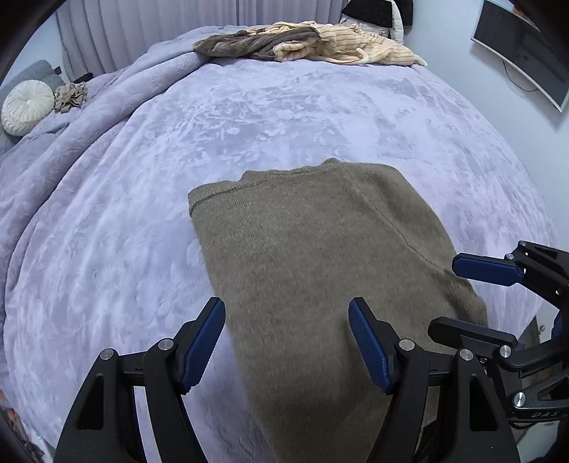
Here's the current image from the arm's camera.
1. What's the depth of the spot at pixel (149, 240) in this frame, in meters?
0.210
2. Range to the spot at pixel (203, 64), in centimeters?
47.9
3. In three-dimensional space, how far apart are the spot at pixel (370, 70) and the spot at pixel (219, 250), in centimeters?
62.6
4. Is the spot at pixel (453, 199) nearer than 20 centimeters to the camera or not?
no
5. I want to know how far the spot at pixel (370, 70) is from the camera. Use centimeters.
44.0
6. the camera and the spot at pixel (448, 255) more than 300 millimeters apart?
no
